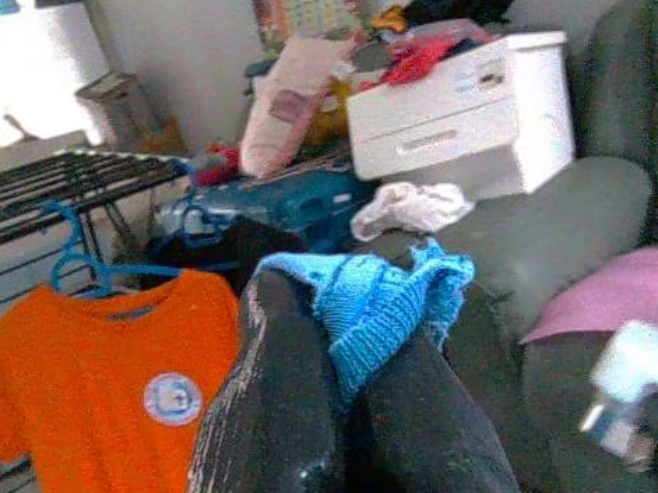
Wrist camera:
Query: Estimate depth: the surface at (569, 242).
Result: About 39.7 in
Query: Estimate the distance from the camera to the surface at (199, 233).
Result: About 36.4 in
Query: What's the distance from my viewpoint to the surface at (482, 430)?
Result: About 2.5 in
Query: distance camera the surface at (502, 59)
Result: About 40.5 in
Query: Given the surface at (387, 127) and the surface at (433, 369), return the one farther from the camera.
Result: The surface at (387, 127)
